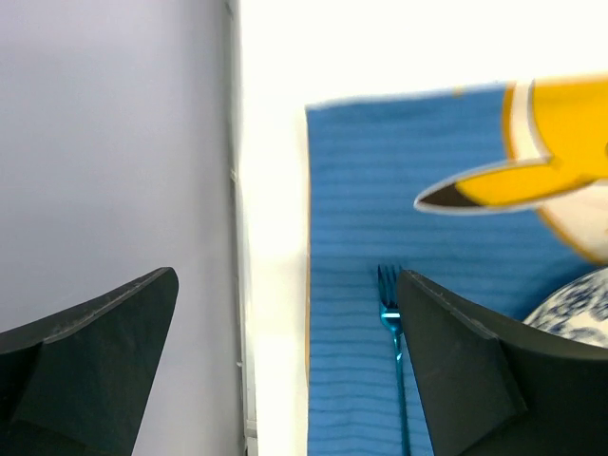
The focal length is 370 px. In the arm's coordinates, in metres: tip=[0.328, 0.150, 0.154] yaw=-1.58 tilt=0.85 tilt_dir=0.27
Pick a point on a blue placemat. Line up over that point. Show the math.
Blue placemat: at (378, 152)
Going straight down, the gripper lands at: (349, 242)
Offset right in the picture ≈ 0.020 m
Offset up in the picture ≈ 0.067 m
Picture right, in the arm's axes = (cos(yaw), sin(yaw)) = (cos(-1.58), sin(-1.58)) = (-0.009, -1.000)
Picture up, in the arm's axes = (-sin(yaw), cos(yaw)) = (1.000, -0.009)
Move = offset right × picture right + offset up × picture up = 0.020 × (-0.009, -1.000) + 0.067 × (1.000, -0.009) = (0.067, -0.021) m
New position = tip + move = (0.328, 0.150) + (0.067, -0.021) = (0.395, 0.129) m
Distance to move = √(0.067² + (-0.021)²) = 0.070 m
Lined up before moving (within 0.02 m)? 0.070 ≥ 0.02, so no
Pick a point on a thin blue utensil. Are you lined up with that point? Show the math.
Thin blue utensil: at (387, 273)
Going straight down, the gripper lands at: (349, 242)
Offset right in the picture ≈ 0.028 m
Offset up in the picture ≈ -0.023 m
Picture right, in the arm's axes = (cos(yaw), sin(yaw)) = (cos(-1.58), sin(-1.58)) = (-0.009, -1.000)
Picture up, in the arm's axes = (-sin(yaw), cos(yaw)) = (1.000, -0.009)
Move = offset right × picture right + offset up × picture up = 0.028 × (-0.009, -1.000) + (-0.023) × (1.000, -0.009) = (-0.023, -0.028) m
New position = tip + move = (0.328, 0.150) + (-0.023, -0.028) = (0.305, 0.122) m
Distance to move = √((-0.023)² + (-0.028)²) = 0.036 m
Lined up (within 0.02 m)? 0.036 ≥ 0.02, so no
